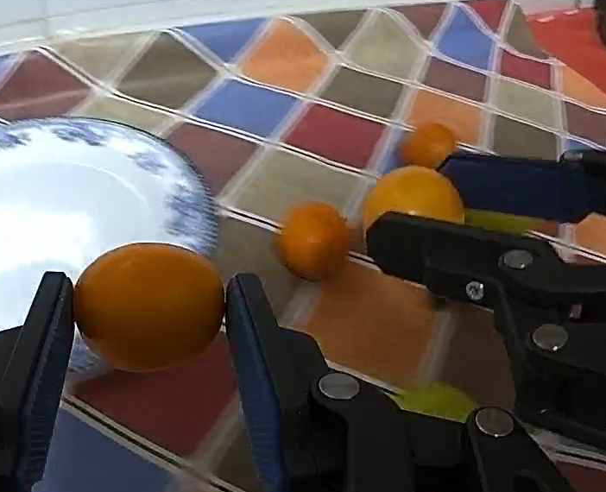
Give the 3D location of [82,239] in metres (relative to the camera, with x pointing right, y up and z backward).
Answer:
(-0.126, 0.002, -0.287)

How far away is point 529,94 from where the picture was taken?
0.49 meters

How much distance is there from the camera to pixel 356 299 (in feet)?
0.95

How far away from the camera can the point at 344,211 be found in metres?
0.34

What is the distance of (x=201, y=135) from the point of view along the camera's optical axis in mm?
374

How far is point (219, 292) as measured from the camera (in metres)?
0.12

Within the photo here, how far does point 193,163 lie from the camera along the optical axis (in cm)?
35.1

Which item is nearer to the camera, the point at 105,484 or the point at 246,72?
the point at 105,484

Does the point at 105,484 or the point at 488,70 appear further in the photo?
the point at 488,70

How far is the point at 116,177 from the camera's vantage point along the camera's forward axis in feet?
1.06

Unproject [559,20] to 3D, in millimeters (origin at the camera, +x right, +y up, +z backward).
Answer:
(372, 277, -622)

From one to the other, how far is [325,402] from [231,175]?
277mm

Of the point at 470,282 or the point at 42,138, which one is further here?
the point at 42,138

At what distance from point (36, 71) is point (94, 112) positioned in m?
0.06

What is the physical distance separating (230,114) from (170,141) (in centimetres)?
5.9

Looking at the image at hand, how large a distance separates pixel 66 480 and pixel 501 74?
518 millimetres

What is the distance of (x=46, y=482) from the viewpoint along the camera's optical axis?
192 mm

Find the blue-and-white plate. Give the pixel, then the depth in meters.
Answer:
(18,223), 0.287 meters
